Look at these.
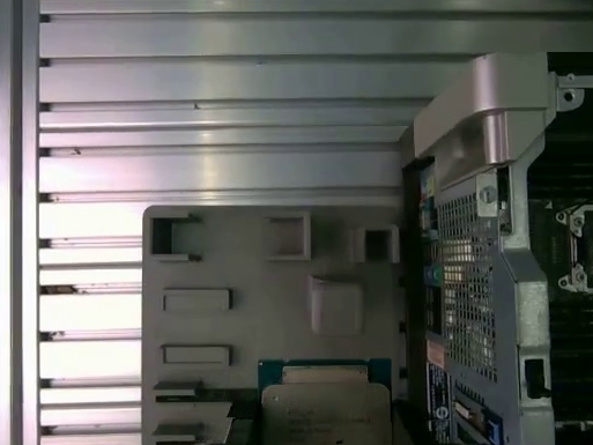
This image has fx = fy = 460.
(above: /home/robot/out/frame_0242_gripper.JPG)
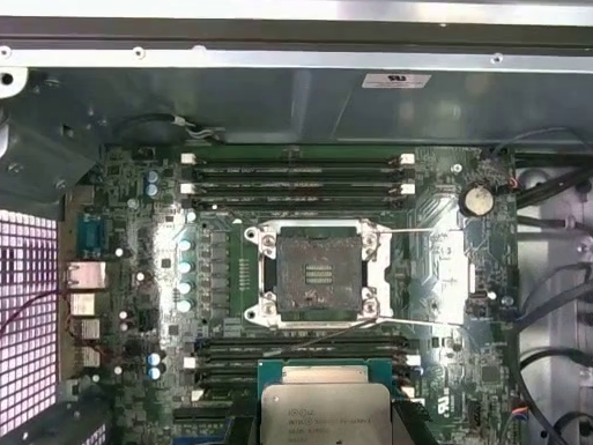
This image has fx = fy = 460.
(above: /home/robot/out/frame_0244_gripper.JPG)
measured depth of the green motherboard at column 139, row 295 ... 0.315 meters.
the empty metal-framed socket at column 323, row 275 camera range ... 0.318 meters.
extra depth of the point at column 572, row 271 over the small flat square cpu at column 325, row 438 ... 0.194 meters.
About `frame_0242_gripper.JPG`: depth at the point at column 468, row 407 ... 0.290 meters.
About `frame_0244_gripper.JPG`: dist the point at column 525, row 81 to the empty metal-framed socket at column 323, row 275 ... 0.175 meters.
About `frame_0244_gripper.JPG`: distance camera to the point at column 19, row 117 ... 0.192 meters.
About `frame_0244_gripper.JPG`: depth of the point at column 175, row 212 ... 0.321 meters.
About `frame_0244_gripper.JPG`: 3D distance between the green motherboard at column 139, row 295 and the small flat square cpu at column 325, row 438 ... 0.207 meters.
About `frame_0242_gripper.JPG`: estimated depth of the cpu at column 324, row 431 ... 0.147 meters.
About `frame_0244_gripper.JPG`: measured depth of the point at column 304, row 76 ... 0.194 meters.
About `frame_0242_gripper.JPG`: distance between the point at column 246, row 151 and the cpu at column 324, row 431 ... 0.292 meters.
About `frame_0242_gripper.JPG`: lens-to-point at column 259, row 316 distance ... 0.383 meters.
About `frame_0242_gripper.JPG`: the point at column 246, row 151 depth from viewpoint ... 0.403 meters.
